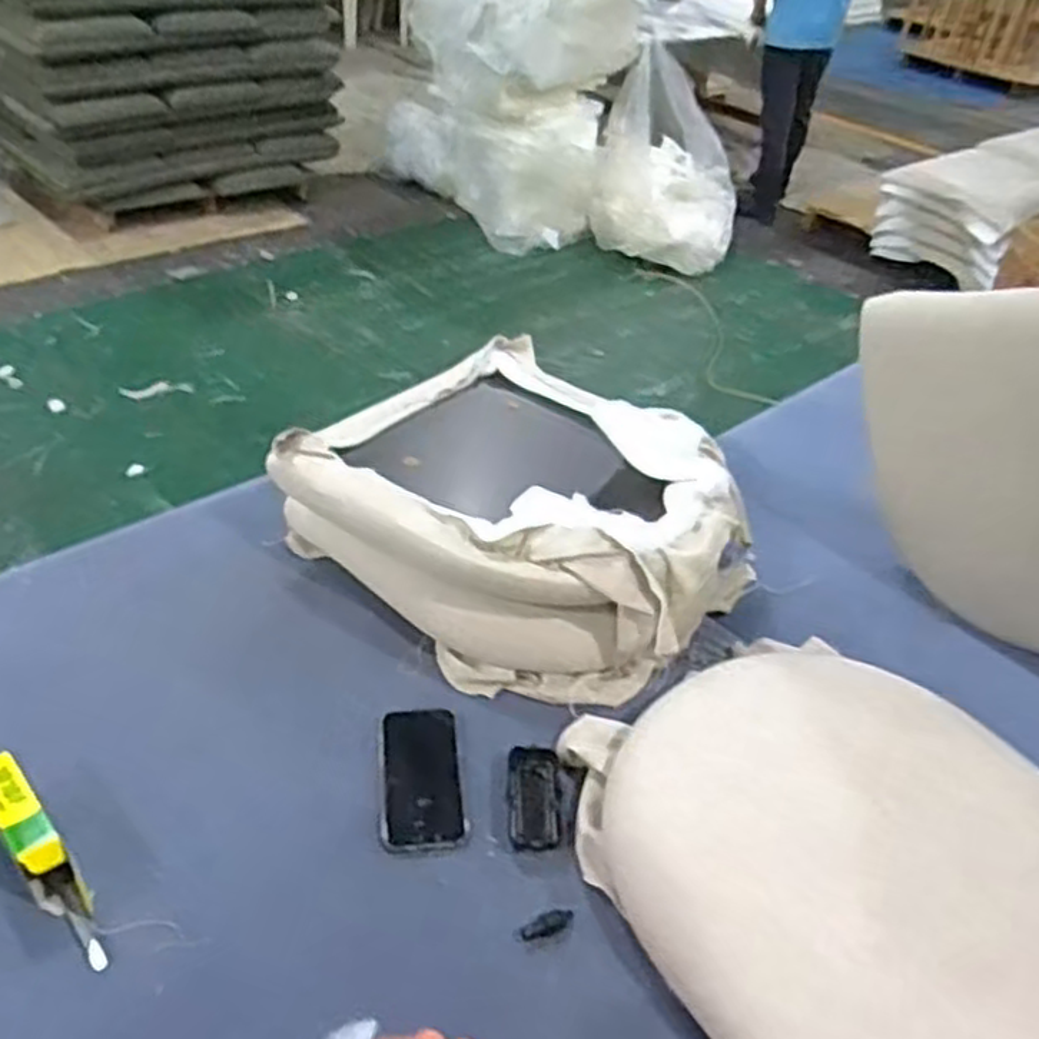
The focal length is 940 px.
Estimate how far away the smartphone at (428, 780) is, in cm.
92.4
